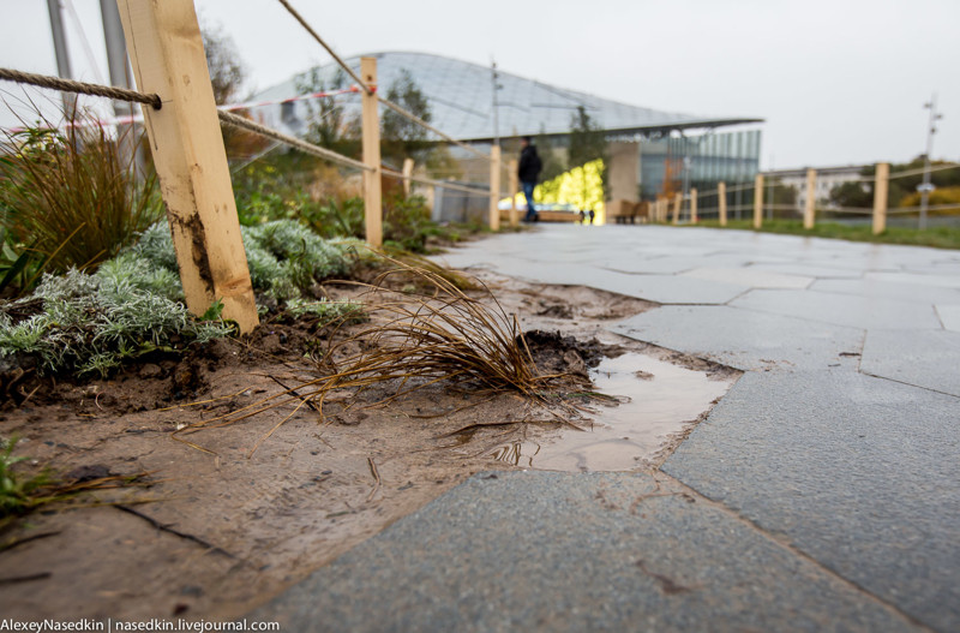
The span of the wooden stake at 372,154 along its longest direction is 90 cm.
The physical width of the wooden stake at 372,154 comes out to 7 cm.
